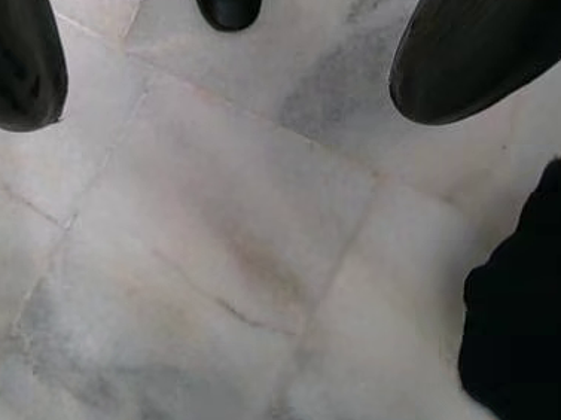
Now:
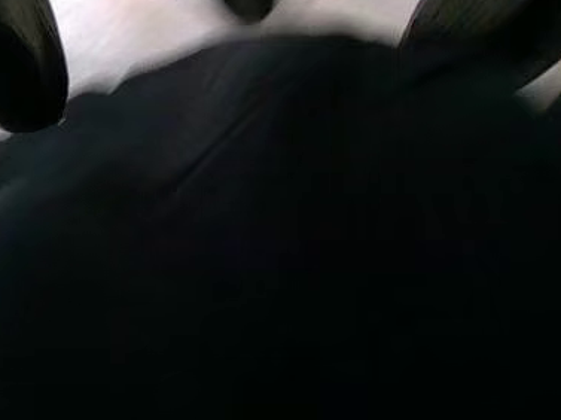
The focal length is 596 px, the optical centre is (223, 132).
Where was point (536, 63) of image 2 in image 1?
on the gripper
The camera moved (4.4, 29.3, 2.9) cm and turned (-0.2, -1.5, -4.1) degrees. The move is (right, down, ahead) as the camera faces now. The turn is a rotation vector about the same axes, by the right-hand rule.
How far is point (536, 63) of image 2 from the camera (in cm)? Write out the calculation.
Same point in image 1: it moves with the camera, so can't triangulate
Estimated depth ~ 8.2 cm
